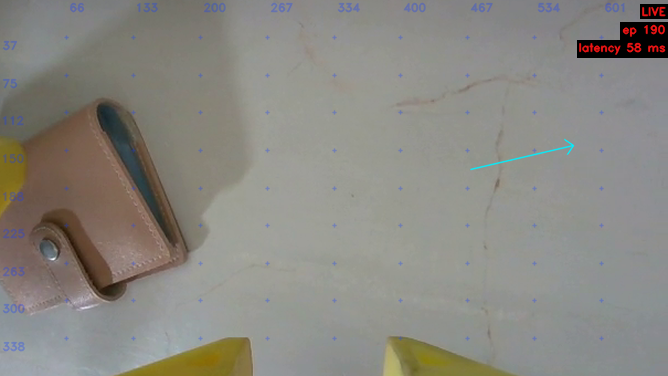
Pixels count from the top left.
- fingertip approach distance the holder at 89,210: 3.5 inches
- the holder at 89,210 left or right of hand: left
